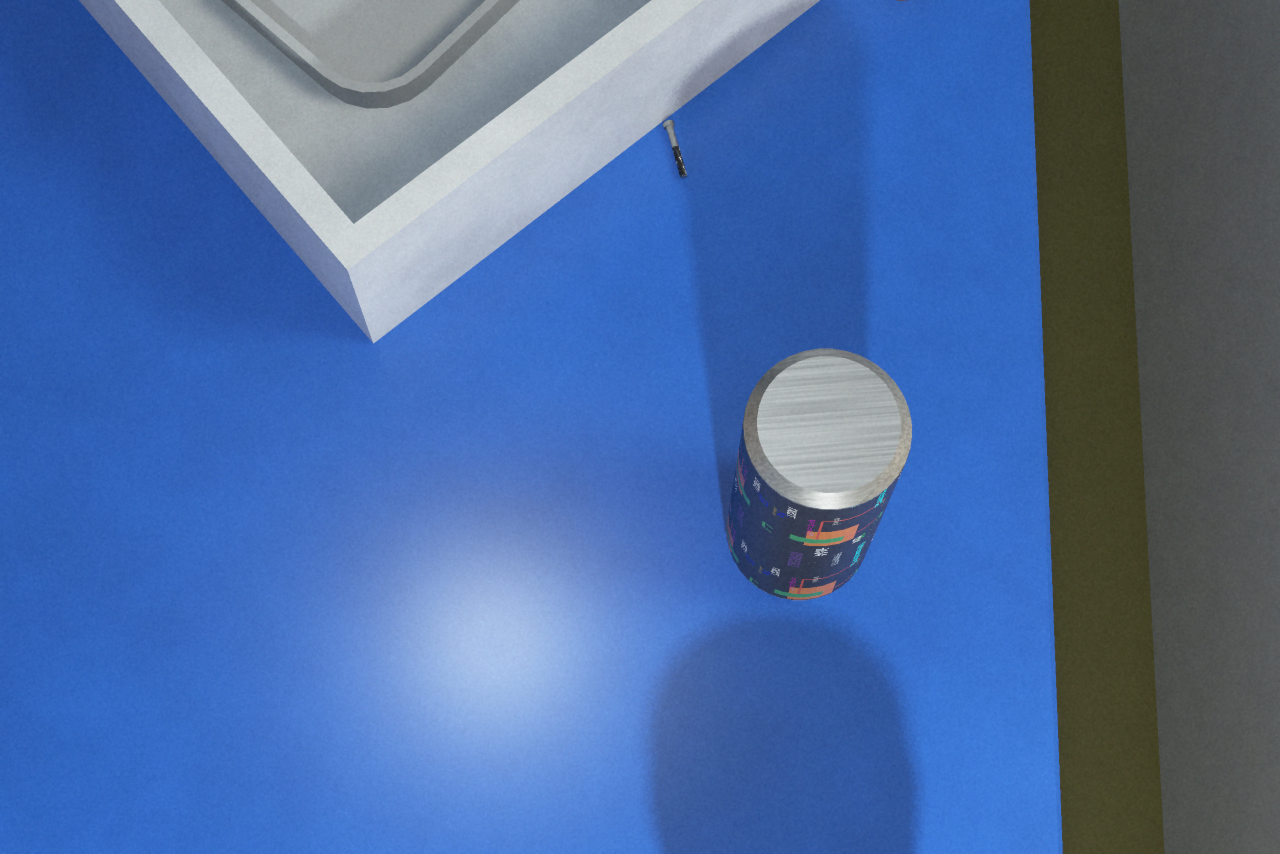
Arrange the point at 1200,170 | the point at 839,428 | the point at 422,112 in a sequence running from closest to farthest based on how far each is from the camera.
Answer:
the point at 839,428 → the point at 422,112 → the point at 1200,170

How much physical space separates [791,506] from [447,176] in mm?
185

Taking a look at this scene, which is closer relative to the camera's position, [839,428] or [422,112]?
[839,428]

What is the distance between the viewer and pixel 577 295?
2.617 ft

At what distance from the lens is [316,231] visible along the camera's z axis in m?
0.724

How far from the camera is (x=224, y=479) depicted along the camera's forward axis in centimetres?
77.5

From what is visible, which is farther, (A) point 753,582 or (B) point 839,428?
(A) point 753,582

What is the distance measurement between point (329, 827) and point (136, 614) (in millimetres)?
108

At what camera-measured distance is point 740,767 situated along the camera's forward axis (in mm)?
742

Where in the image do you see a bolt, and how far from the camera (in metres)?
(675,147), 0.813 metres

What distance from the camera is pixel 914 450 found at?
2.555 ft

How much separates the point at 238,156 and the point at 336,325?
0.077m

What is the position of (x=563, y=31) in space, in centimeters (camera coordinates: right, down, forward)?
(-3.1, -16.0, 82.9)

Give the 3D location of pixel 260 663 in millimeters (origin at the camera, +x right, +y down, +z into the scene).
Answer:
(-139, 87, 753)

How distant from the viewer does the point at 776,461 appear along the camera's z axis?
2.091 ft

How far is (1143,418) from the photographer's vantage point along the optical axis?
5.296 feet

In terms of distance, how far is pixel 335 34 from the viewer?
2.708 ft

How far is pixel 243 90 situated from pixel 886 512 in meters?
0.305
